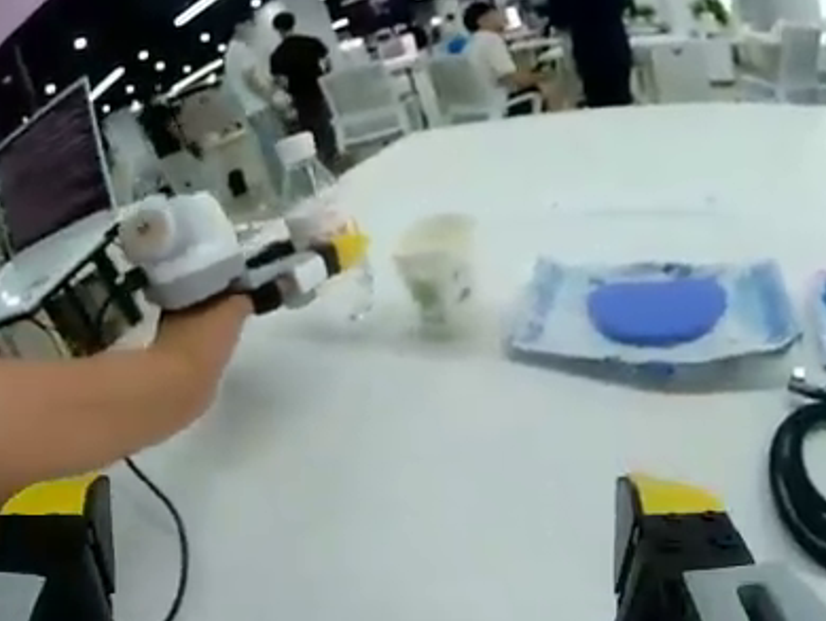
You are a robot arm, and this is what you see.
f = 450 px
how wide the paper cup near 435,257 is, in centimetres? 5.5 centimetres
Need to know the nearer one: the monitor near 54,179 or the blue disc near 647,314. the blue disc
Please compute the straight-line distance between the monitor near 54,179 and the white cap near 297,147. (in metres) 0.542 metres
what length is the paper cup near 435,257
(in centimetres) 9.6 centimetres
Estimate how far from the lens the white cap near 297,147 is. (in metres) 0.366 metres
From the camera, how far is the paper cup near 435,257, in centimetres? 31.9 centimetres
